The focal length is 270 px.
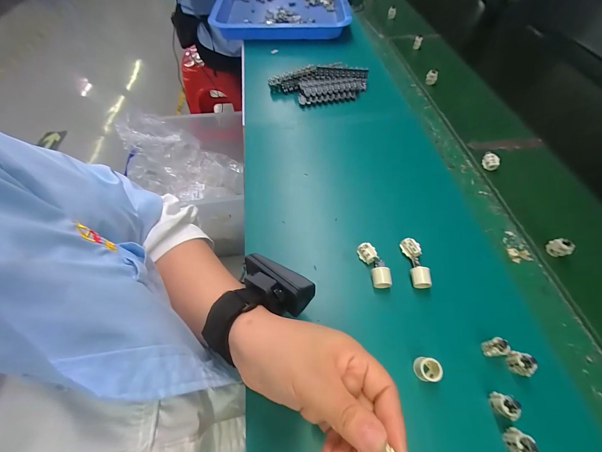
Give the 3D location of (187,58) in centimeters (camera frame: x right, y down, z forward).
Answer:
(-53.2, -78.5, 124.9)

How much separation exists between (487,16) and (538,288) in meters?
0.965

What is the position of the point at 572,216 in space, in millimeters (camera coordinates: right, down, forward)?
(459, -16, 451)

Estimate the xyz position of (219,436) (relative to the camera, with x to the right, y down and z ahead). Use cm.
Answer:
(-7.1, 18.3, 23.1)

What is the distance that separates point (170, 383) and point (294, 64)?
2.259ft

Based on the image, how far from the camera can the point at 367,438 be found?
152mm

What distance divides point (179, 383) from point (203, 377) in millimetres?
24

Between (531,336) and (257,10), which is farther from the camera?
(257,10)

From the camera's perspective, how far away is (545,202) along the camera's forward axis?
46.3cm

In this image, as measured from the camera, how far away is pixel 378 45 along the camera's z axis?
0.664 m

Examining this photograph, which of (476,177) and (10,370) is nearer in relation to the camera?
(10,370)

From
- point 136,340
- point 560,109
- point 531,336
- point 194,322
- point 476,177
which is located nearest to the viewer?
point 136,340

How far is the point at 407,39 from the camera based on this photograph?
63.9 centimetres

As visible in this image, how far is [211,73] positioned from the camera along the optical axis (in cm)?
113.0

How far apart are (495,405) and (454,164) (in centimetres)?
31.3

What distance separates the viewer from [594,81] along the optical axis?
0.680m

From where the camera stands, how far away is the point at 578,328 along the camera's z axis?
274 mm

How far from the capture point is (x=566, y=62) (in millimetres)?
686

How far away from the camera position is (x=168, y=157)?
95.3cm

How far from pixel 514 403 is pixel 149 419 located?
27.2 cm

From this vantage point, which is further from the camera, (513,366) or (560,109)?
(560,109)

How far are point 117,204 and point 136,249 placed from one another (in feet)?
0.157

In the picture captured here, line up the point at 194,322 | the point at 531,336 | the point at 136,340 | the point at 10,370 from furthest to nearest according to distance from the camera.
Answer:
the point at 531,336, the point at 194,322, the point at 136,340, the point at 10,370
